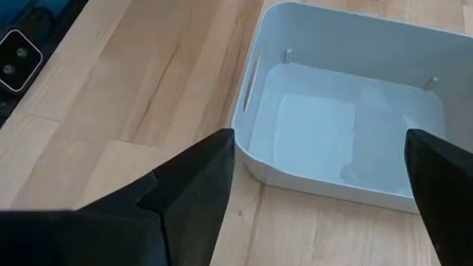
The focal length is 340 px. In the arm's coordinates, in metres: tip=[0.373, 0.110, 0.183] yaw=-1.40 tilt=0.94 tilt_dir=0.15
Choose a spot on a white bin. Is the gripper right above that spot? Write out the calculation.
White bin: pixel (355, 76)
Where the gripper would land: (294, 240)
Offset right in the picture ≈ 0.062 m
Offset up in the picture ≈ 0.153 m
Picture right, in the arm's axes = (cos(yaw), sin(yaw)) = (cos(-1.40), sin(-1.40)) = (0.170, -0.985)
Picture up, in the arm's axes = (-sin(yaw), cos(yaw)) = (0.985, 0.170)
Move = offset right × picture right + offset up × picture up = 0.062 × (0.170, -0.985) + 0.153 × (0.985, 0.170) = (0.161, -0.035) m
New position = tip + move = (0.373, 0.110) + (0.161, -0.035) = (0.534, 0.075) m
Distance to move = √(0.161² + (-0.035)²) = 0.165 m
Lined up (within 0.02 m)? 0.165 ≥ 0.02, so no
